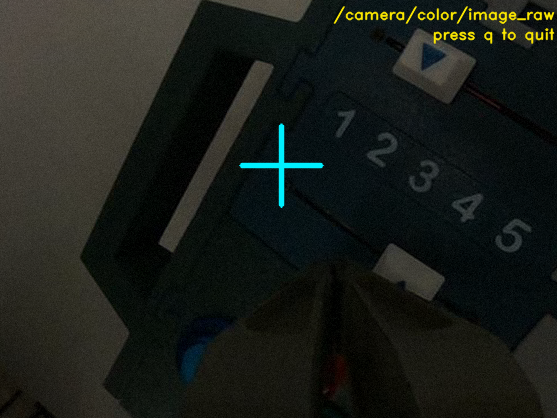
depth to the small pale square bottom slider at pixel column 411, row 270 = 141 mm
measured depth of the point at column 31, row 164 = 334 mm
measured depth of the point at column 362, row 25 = 142 mm
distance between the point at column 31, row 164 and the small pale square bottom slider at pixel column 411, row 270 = 287 mm
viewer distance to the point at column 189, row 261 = 181 mm
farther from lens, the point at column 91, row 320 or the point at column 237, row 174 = the point at column 91, row 320
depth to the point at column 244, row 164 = 166 mm
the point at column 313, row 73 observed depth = 151 mm
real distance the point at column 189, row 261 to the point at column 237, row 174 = 38 mm
